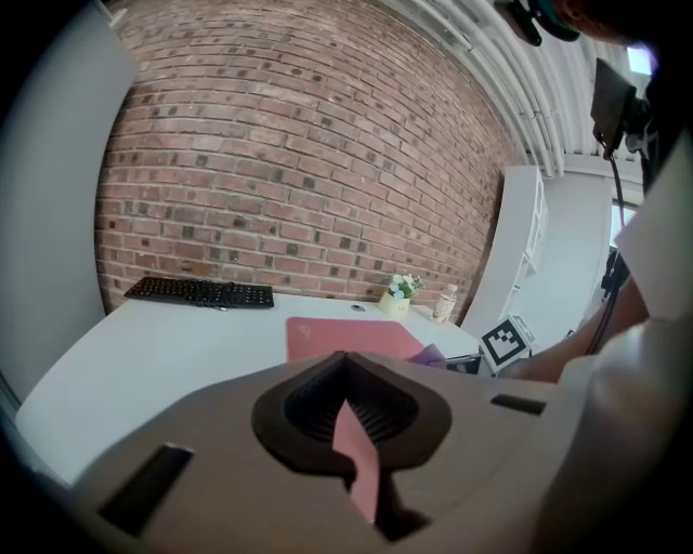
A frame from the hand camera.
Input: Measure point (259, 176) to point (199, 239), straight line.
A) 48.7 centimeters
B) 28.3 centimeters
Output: B) 28.3 centimeters
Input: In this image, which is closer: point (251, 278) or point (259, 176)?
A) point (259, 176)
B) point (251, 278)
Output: A) point (259, 176)
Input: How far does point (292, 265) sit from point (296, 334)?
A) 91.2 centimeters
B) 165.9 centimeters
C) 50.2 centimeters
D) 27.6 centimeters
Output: D) 27.6 centimeters
